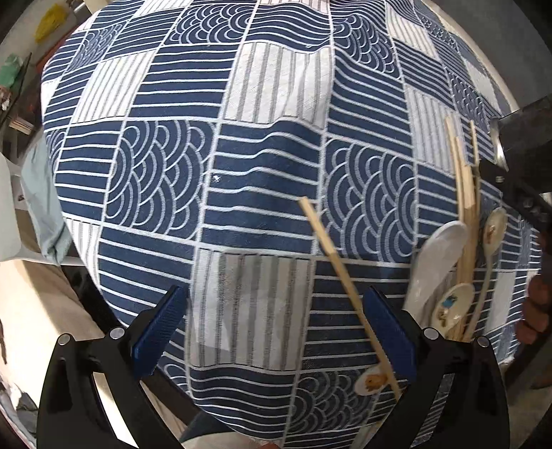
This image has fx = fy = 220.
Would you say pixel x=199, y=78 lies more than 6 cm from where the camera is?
Yep.

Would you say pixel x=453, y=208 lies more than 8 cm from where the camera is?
Yep.

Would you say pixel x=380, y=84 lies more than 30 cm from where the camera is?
Nope.

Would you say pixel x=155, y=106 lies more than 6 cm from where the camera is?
Yep.

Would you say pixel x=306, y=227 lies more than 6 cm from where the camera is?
Yep.

